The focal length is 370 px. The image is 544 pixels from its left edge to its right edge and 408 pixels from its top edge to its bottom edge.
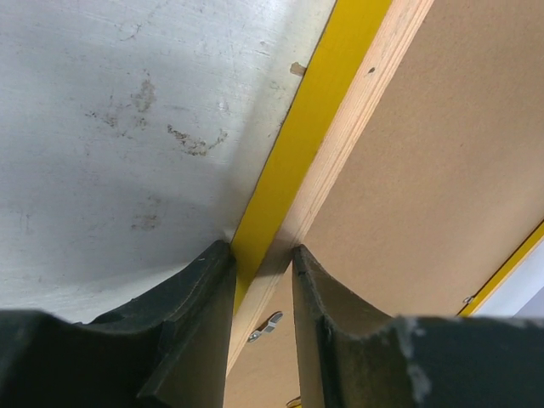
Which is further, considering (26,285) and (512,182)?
(512,182)

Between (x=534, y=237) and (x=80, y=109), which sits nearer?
(x=80, y=109)

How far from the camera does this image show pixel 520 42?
15.2 centimetres

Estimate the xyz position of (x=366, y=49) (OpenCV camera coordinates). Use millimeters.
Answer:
(26, -43, 102)

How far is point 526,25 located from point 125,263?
18.2 cm

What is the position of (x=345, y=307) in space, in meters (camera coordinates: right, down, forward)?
(0.016, 0.023, 0.081)

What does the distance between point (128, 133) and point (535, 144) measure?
0.227 m

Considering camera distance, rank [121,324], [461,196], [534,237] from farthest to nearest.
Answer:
[534,237], [461,196], [121,324]

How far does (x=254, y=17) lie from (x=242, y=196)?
0.062m

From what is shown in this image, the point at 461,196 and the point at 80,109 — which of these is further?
the point at 461,196

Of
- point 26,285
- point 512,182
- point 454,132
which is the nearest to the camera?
point 26,285

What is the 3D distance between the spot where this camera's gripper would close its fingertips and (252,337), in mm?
64

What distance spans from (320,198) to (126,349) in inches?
3.73

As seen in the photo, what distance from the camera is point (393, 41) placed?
10.4cm

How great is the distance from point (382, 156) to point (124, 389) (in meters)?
0.130

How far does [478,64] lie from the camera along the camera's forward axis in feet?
0.483

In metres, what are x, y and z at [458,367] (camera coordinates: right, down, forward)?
(0.016, 0.014, 0.030)

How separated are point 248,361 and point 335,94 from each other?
6.14 inches

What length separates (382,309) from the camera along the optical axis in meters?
0.262

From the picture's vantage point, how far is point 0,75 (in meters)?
0.079

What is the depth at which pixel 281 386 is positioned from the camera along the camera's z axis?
0.839ft

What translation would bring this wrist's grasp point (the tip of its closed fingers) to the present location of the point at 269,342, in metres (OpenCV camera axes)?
(0.003, 0.057, 0.052)

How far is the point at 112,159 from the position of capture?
104mm

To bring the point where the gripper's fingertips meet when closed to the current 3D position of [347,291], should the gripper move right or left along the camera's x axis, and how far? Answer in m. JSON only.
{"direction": "right", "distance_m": 0.023}

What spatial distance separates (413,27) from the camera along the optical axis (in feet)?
0.341

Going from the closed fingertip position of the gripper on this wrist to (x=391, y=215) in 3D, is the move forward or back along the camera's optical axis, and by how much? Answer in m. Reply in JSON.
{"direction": "forward", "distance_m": 0.035}

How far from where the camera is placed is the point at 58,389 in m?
0.036
